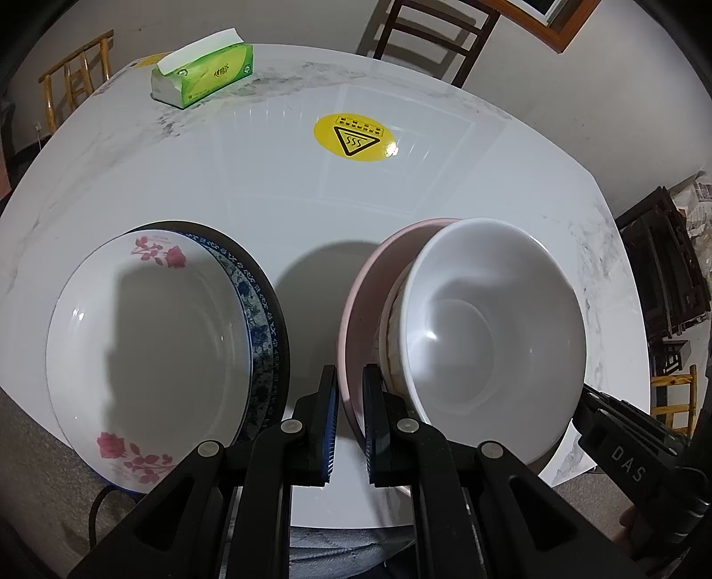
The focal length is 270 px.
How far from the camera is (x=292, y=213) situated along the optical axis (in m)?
0.22

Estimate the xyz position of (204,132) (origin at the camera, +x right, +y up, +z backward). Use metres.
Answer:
(-0.172, 0.196, -0.235)

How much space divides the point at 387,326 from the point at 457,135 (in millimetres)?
371

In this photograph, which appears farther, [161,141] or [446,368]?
[161,141]

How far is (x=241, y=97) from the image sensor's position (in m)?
0.27

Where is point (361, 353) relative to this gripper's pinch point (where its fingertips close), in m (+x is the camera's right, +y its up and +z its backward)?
(0.003, 0.010, -0.002)

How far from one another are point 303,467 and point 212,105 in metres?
0.40

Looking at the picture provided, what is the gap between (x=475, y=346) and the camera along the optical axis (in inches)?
6.20

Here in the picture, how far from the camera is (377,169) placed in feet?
0.86

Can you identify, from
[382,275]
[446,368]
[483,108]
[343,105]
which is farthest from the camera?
[483,108]

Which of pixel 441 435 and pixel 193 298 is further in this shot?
pixel 193 298

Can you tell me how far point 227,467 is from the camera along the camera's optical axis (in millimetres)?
62

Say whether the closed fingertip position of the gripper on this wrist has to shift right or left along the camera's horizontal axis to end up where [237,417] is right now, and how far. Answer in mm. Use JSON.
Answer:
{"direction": "left", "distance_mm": 65}

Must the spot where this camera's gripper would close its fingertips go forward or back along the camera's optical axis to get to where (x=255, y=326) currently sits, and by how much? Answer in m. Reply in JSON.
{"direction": "forward", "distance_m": 0.034}

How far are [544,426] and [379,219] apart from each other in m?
0.21

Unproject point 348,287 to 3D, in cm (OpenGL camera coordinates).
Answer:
(-0.5, 1.2, -20.9)

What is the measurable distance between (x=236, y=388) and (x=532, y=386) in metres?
0.17

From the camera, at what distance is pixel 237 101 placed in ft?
0.86

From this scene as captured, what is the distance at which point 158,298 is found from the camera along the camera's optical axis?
16.0 cm

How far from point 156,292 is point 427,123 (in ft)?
1.28

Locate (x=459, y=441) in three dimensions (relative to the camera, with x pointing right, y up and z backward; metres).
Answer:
(0.057, -0.076, -0.129)

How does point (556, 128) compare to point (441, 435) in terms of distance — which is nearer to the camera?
point (441, 435)

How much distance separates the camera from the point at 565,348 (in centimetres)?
12.2

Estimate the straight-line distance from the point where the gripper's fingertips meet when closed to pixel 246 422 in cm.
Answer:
6.8

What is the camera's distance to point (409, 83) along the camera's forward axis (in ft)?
1.22

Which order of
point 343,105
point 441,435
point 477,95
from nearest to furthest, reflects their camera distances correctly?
point 441,435 → point 343,105 → point 477,95

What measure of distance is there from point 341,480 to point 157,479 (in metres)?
0.12
